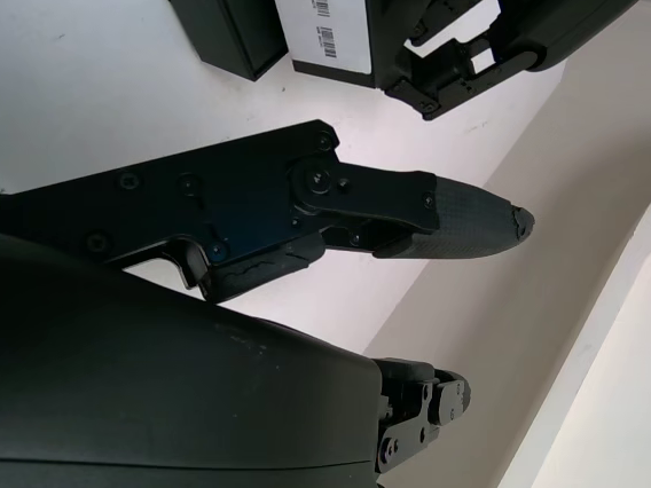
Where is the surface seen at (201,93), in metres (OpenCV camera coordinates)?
(-0.062, -0.075, 0.229)

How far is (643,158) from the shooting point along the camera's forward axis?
2.703 ft

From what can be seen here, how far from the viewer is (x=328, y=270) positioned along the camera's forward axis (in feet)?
1.48

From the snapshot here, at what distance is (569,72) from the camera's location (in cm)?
87.2

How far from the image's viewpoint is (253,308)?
14.55 inches

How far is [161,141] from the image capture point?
0.23m

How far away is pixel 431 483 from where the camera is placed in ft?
2.17

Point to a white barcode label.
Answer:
[323, 23]

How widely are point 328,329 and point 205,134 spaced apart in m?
0.34

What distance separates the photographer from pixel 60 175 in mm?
195

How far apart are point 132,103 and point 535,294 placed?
725mm

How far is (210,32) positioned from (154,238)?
0.474 feet

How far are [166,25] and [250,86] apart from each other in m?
0.06

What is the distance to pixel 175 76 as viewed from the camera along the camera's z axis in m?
0.21

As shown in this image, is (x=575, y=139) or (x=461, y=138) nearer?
(x=461, y=138)

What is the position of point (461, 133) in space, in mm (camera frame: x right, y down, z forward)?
(171, -139, 560)

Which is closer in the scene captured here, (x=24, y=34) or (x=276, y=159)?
(x=276, y=159)

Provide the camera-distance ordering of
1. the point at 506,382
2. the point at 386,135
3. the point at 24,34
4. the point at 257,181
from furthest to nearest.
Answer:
1. the point at 506,382
2. the point at 386,135
3. the point at 24,34
4. the point at 257,181
